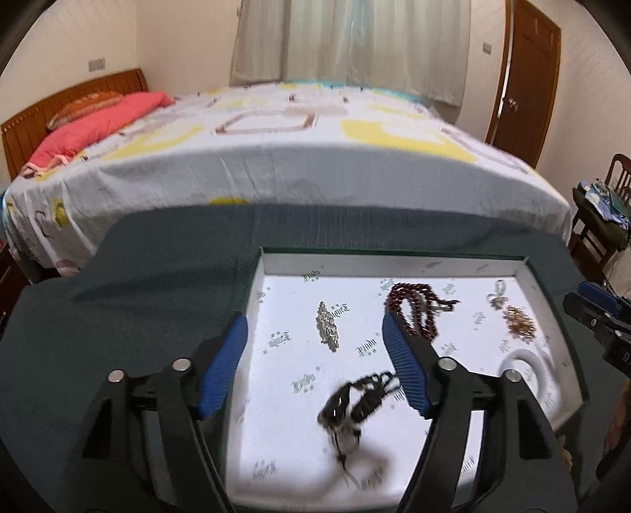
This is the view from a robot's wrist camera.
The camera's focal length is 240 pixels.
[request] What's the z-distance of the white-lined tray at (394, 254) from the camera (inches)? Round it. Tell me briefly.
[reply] From the viewpoint of this photo, the white-lined tray at (394, 254) is 9 in away.
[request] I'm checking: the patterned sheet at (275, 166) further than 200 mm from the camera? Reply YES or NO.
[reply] YES
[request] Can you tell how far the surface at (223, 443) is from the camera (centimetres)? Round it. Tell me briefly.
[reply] The surface at (223, 443) lies at roughly 10 cm from the camera.
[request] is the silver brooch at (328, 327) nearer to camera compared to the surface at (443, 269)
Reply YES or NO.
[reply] YES
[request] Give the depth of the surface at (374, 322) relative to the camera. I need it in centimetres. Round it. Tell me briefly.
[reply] The surface at (374, 322) is at a depth of 20 cm.
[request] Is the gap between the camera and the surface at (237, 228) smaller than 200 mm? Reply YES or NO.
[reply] NO
